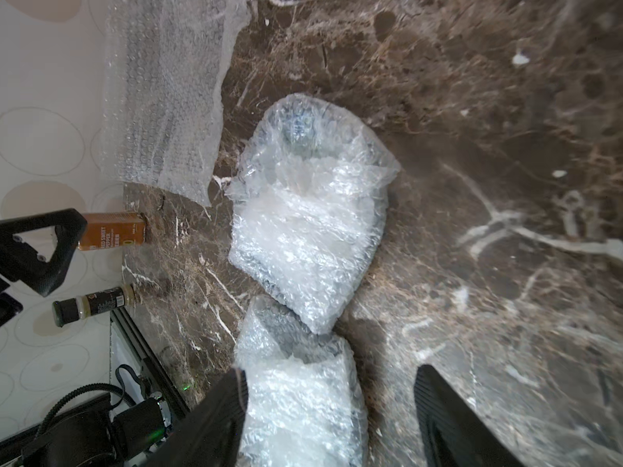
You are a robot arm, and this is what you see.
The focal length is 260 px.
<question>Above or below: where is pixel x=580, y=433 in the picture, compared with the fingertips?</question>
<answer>below</answer>
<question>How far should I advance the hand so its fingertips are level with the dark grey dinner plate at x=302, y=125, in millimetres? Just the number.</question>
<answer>141</answer>
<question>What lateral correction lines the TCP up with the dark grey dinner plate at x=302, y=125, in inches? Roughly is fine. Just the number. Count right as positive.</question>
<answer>-1</answer>
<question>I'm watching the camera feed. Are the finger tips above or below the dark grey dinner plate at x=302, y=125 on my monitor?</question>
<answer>below</answer>
